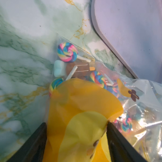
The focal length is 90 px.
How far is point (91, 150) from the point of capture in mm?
85

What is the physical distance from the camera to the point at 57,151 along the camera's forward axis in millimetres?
79

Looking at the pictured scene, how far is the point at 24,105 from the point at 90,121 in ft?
0.231

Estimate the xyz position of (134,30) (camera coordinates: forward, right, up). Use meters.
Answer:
(0.214, 0.123, 0.110)

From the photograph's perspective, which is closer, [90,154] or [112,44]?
[90,154]

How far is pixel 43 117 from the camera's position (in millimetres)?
109

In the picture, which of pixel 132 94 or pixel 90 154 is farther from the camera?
pixel 132 94

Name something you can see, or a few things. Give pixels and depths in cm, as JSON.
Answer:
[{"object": "candies", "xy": [66, 51], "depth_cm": 10.5}]

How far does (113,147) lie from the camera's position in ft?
0.238

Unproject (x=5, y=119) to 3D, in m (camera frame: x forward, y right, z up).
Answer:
(0.086, -0.074, -0.035)

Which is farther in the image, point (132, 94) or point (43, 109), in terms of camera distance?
point (132, 94)

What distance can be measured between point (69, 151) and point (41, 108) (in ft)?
0.173

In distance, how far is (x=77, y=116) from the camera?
0.079 meters

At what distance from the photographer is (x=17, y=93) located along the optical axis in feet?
0.294

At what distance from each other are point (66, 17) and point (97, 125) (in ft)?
0.394

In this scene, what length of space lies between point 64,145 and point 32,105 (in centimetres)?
5.3

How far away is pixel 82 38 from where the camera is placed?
13.0 cm

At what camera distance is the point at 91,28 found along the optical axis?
137 mm
